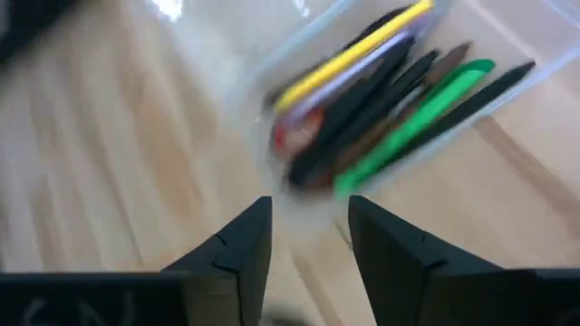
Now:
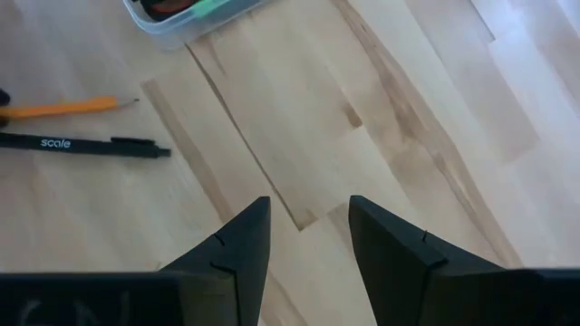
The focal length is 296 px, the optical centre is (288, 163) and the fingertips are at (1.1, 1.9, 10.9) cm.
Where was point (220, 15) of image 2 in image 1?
[364, 185]
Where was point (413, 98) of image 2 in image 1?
out of view
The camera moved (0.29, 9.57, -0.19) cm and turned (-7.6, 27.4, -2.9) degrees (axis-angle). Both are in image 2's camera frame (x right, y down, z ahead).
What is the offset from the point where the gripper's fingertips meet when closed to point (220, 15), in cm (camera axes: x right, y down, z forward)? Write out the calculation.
Match in image 1: (364, 185)
Lens distortion: small
Corrected for the turn = (364, 185) rotated by (7.6, -27.4, 2.9) degrees = (219, 145)
Parallax in y = 145 − 15 = 130 px
Pixels from centre = 145 − 163 = -18 px
Depth = (focal length × move down − pixels from centre × move ahead) / parallax = (296 × 9.57 − (-18) × (-0.19)) / 130 = (2832.72 − 3.42) / 130 = 2829.3 / 130 = 21.8 cm
Right of the camera = (x − centre x) × depth / focal length = (220 − 288) × 21.8 / 296 = -5.0 cm
Down from the camera = (y − centre y) × depth / focal length = (15 − 163) × 21.8 / 296 = -10.9 cm
Offset = (right, down, depth) − fingertips = (-5.0, -10.9, 21.8) − (1.1, 1.9, 10.9) = (-6.1, -12.8, 10.9) cm
Between the fingers? no
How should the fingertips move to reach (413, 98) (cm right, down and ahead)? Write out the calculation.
Match in image 1: out of view, so can't triangulate
Estimated depth ≈ 24.5 cm
Right of the camera = (x − centre x) × depth / focal length = (413 − 288) × 24.5 / 296 = 10.3 cm
Down from the camera = (y − centre y) × depth / focal length = (98 − 163) × 24.5 / 296 = -5.4 cm
Offset = (right, down, depth) − fingertips = (10.3, -5.4, 24.5) − (1.1, 1.9, 10.9) = (9.2, -7.3, 13.6) cm
Between the fingers? no
